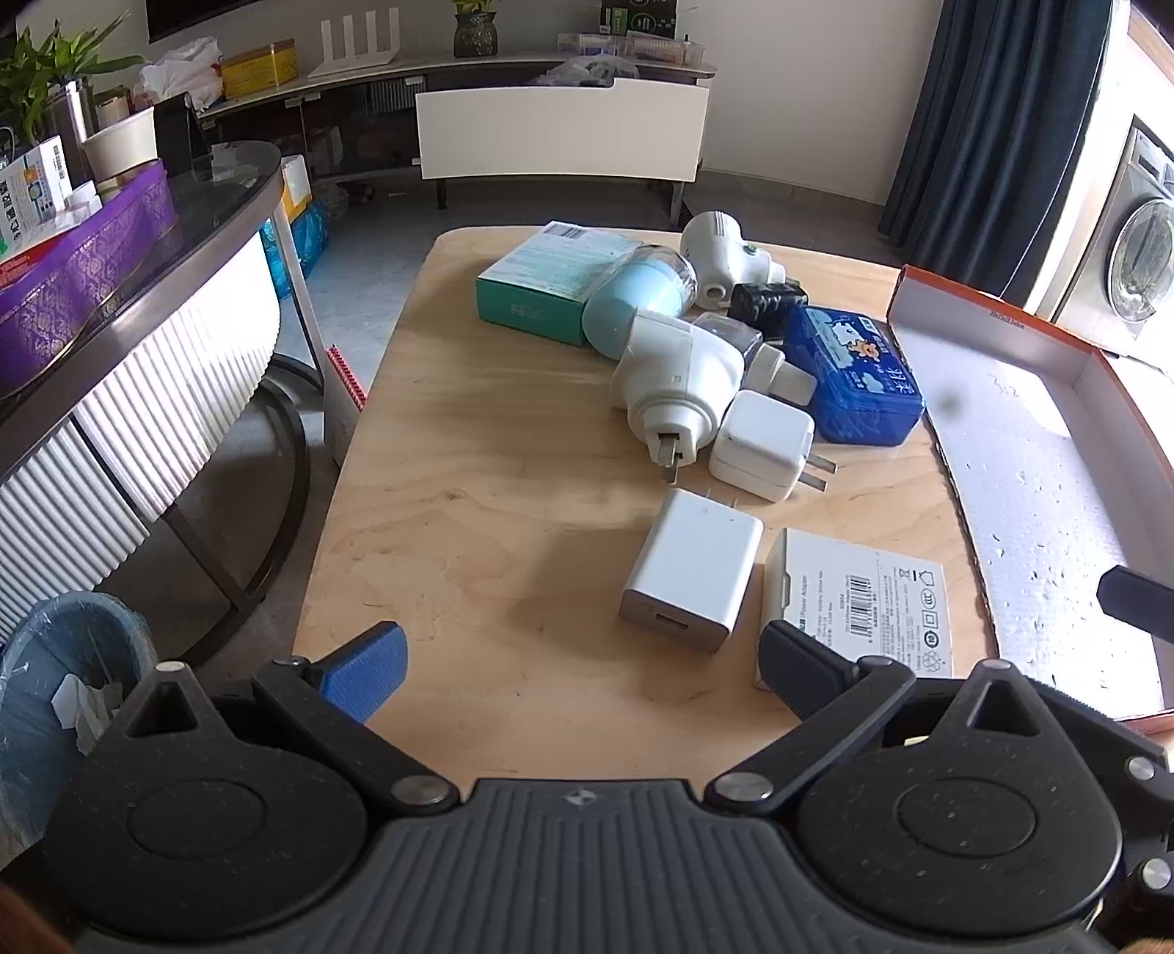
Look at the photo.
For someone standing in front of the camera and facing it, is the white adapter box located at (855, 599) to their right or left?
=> left
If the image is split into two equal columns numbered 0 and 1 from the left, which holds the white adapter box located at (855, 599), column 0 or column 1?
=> column 1
